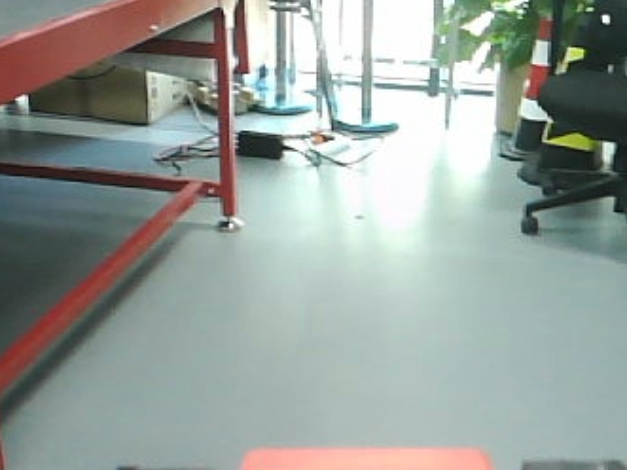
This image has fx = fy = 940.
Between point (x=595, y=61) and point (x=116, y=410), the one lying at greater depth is point (x=595, y=61).
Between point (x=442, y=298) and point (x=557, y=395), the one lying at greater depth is point (x=442, y=298).
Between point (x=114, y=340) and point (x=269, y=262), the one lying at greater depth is point (x=269, y=262).
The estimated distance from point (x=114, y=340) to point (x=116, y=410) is 30 centimetres.
